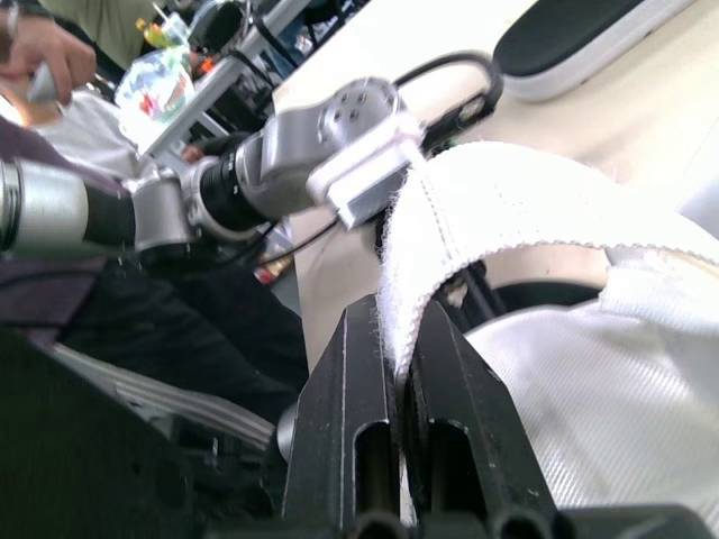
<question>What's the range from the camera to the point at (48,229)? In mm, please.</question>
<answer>269 mm.</answer>
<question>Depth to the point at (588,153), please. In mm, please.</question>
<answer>Roughly 264 mm.</answer>
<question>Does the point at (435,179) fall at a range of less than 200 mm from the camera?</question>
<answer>Yes</answer>
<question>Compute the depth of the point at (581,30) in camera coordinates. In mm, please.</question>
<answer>Around 278 mm.</answer>
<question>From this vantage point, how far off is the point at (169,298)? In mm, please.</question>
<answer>The depth is 746 mm.</answer>
